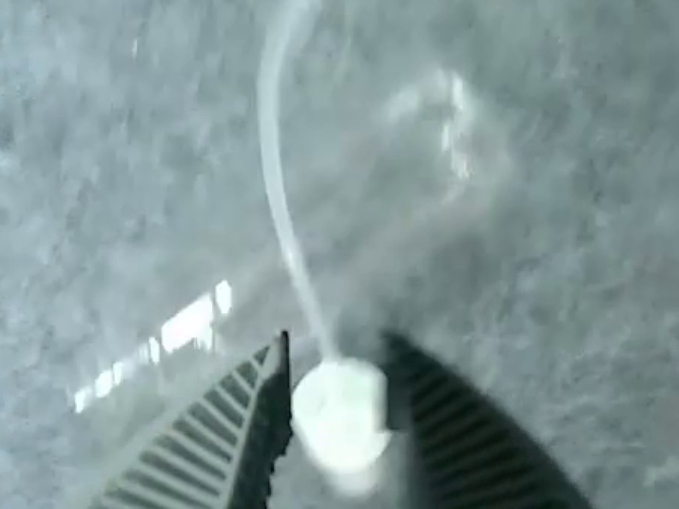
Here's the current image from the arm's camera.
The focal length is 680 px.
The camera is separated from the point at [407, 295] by 19.2 cm.
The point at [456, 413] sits 10.9 cm from the camera.
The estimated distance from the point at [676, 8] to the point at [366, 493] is 16.2 cm.
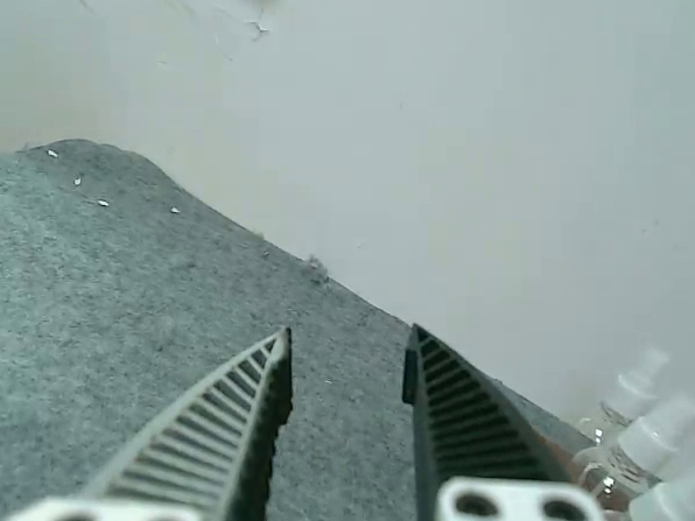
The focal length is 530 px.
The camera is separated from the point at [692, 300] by 42.3 cm.
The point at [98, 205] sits 48.7 cm from the camera.
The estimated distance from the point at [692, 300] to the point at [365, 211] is 28.5 cm.
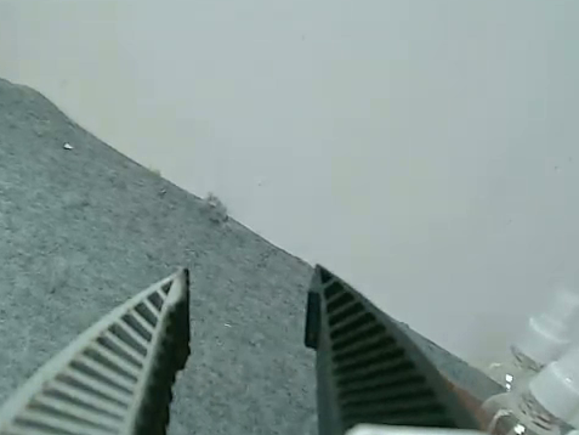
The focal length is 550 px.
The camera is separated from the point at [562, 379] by 27.2 cm.
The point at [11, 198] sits 41.5 cm from the camera.
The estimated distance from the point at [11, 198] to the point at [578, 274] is 45.3 cm.
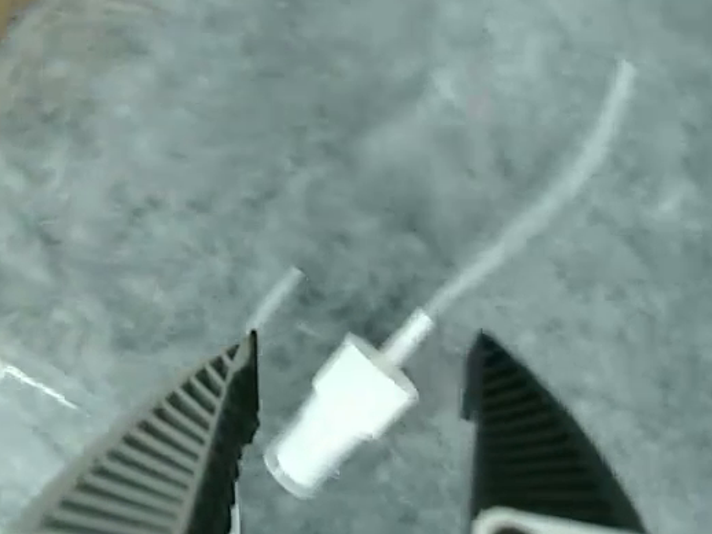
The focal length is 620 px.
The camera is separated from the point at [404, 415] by 18.6 cm.
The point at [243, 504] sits 18.9 cm from the camera.
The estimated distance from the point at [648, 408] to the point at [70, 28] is 21.1 cm.
